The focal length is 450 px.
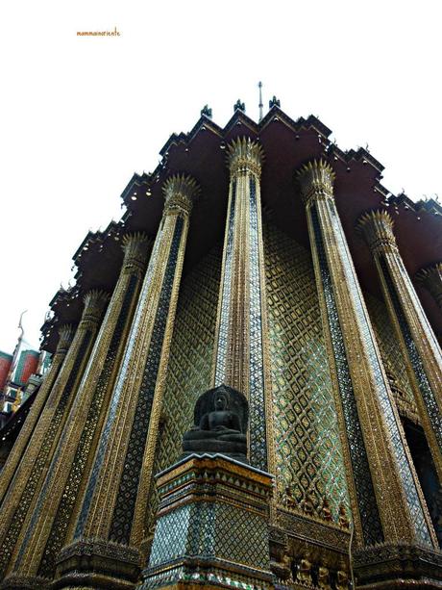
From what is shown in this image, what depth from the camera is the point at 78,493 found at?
20.6ft

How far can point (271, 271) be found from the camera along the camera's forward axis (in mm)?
8688

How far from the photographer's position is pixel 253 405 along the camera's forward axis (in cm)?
448

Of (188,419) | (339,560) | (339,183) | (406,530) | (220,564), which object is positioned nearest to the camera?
(220,564)

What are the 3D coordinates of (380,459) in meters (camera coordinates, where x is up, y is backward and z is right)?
(-1.64, -4.52, 1.58)

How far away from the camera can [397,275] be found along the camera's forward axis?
26.6ft

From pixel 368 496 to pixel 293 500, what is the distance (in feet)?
4.18

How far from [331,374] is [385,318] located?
569 centimetres

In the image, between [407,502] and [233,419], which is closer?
[233,419]

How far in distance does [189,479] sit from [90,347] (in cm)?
834

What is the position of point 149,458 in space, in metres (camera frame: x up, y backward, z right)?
(-1.83, -5.09, -0.80)

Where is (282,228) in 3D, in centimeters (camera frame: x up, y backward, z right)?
(145, -995, 134)

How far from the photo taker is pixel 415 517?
164 inches

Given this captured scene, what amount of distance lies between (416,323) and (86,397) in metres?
5.36

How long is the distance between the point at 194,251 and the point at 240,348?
5.66 meters

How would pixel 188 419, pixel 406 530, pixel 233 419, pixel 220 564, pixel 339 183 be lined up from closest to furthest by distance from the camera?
pixel 220 564, pixel 233 419, pixel 406 530, pixel 188 419, pixel 339 183

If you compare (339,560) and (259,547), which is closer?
(259,547)

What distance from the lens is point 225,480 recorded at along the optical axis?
8.42ft

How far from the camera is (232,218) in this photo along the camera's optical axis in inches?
275

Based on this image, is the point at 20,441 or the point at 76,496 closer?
the point at 76,496

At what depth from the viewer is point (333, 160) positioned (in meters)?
8.55

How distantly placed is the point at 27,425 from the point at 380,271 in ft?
26.2

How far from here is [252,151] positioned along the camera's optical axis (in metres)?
8.08
